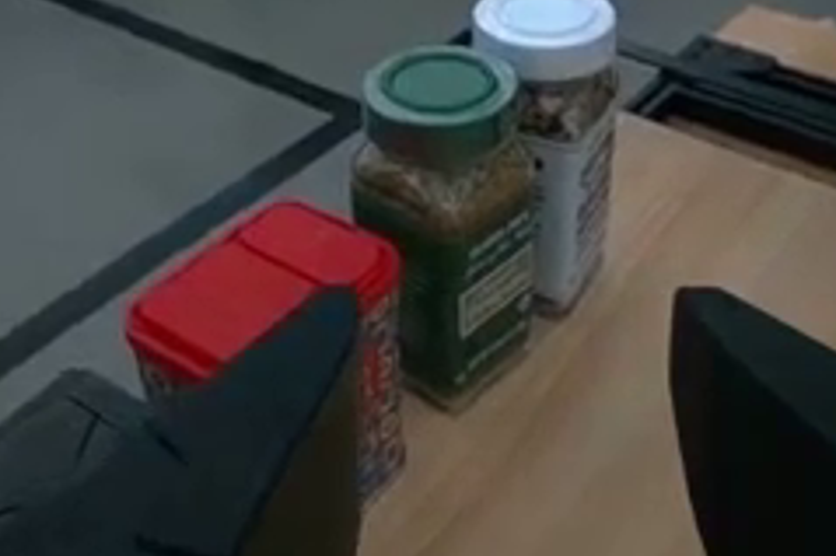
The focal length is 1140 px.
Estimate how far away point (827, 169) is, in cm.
71.6
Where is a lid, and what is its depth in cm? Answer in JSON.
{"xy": [540, 19], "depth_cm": 35.0}
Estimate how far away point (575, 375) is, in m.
0.37
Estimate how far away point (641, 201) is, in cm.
44.6
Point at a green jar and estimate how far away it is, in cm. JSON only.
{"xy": [438, 173], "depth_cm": 31.4}
